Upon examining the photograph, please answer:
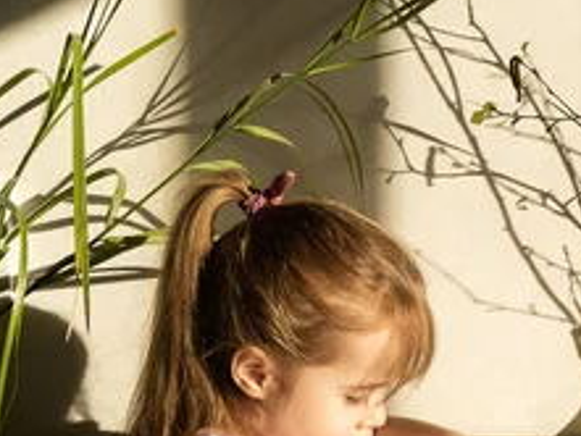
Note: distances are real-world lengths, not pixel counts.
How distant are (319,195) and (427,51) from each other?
21 cm

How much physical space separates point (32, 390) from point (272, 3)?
58 cm

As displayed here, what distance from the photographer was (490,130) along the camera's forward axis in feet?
6.12

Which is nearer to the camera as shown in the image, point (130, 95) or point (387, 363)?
point (387, 363)

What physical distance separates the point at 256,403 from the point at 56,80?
0.47 metres

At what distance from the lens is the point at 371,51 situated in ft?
6.11

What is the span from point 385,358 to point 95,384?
0.56 m

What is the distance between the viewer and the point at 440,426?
1.83 metres

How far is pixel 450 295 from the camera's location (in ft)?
6.29

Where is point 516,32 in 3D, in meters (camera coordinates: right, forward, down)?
(0.27, 1.84, -0.22)

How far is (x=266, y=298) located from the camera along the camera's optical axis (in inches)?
61.0

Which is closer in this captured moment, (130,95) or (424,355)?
(424,355)

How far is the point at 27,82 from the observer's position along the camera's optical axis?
1912mm

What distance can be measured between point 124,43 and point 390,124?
0.33 metres

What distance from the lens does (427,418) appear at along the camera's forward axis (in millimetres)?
1951

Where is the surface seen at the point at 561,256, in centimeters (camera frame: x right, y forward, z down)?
(33, 189, 5)

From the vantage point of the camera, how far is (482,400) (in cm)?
194

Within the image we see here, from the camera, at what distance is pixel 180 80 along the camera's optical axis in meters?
1.89

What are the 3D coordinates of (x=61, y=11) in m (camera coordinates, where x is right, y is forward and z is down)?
(-0.27, 1.88, -0.24)

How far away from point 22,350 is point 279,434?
52cm
